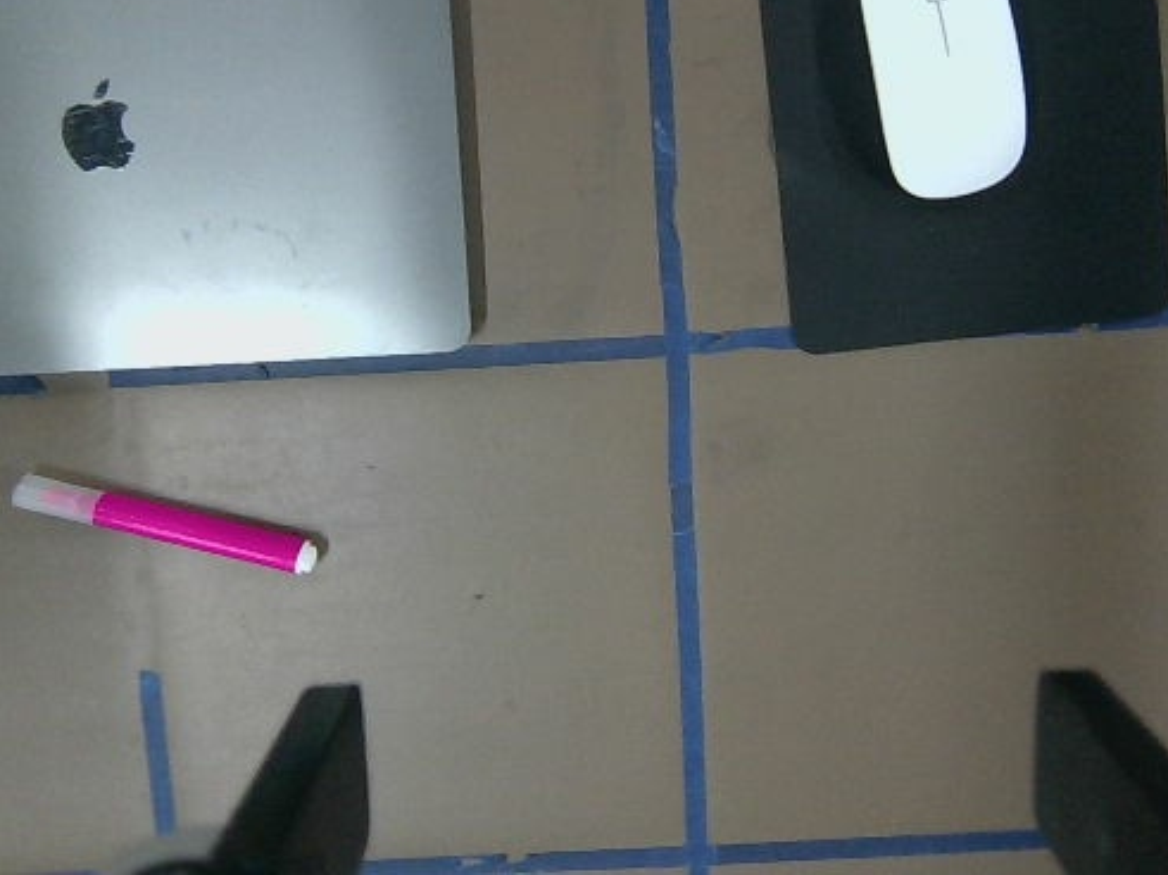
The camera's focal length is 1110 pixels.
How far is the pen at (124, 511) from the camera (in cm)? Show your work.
Physical size ≈ 13.6 cm
Endpoints: (17, 486), (315, 558)
Size in pixels = sqrt((315 - 17)^2 + (558 - 486)^2) = 307 px
Distance = focal length * physical size / size in pixels = 1110 * 13.6 / 307 = 49.2 cm
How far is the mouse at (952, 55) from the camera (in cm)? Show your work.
Physical size ≈ 5.9 cm
Endpoints: (871, 71), (1016, 44)
Size in pixels = sqrt((1016 - 871)^2 + (71 - 44)^2) = 147 px
Distance = focal length * physical size / size in pixels = 1110 * 5.9 / 147 = 44.6 cm
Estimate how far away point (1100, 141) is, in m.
0.468
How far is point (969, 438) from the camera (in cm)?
48.6
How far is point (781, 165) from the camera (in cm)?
47.1
